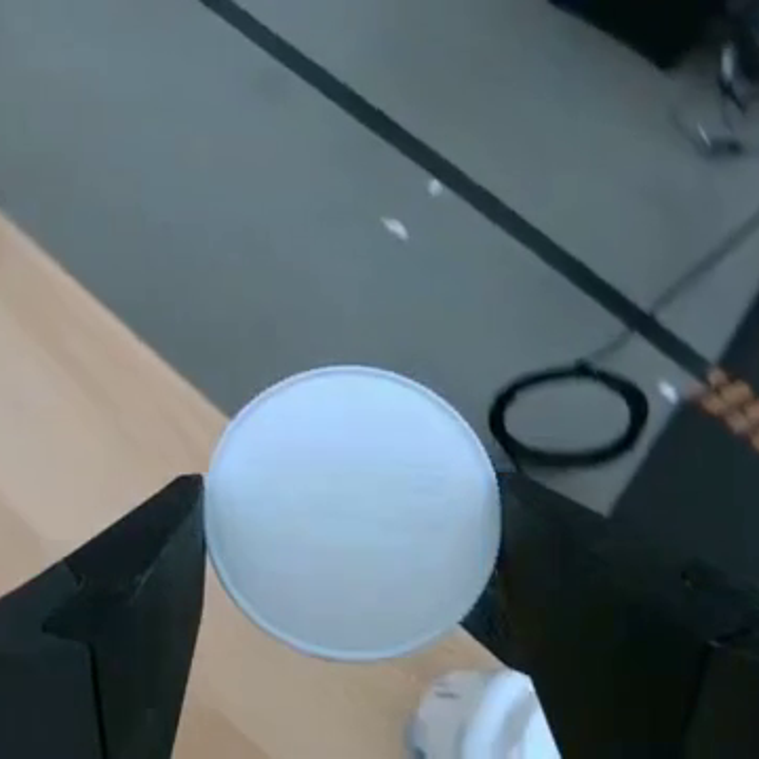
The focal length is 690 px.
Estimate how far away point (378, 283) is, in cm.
153.0
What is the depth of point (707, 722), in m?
0.058
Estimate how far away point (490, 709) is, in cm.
21.6
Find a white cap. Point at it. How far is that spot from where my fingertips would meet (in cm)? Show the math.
Where the fingertips would meet: at (345, 500), depth ≈ 10.9 cm
White cap: at (353, 496), depth ≈ 10.5 cm
Forward = object depth - fingertip depth = 10.5 - 10.9 = -0.4 cm
Right of the fingertips ≈ 0.1 cm
Down from the fingertips ≈ -0.1 cm
Distance = √(forward² + right² + down²) = √((-0.4)² + 0.1² + (-0.1)²) = 0.4 cm
